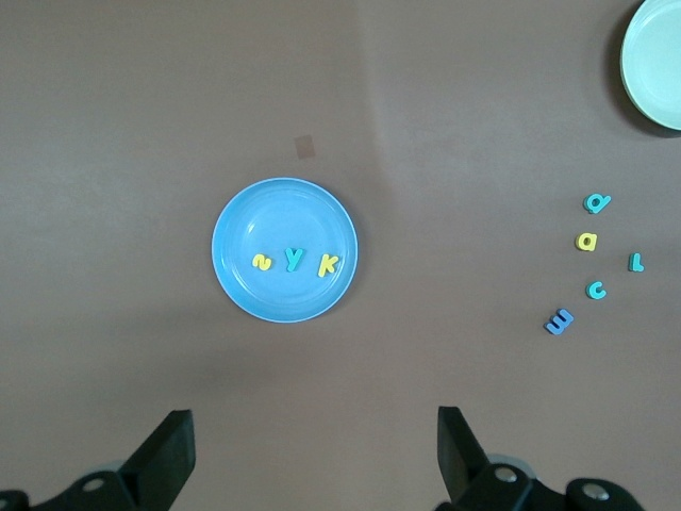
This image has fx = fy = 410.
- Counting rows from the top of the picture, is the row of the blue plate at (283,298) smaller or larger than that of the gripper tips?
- The row number is smaller for the blue plate at (283,298).
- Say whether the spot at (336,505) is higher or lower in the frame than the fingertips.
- The spot at (336,505) is lower in the frame.
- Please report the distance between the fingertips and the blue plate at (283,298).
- Distance from the fingertips to the blue plate: 42.9cm.
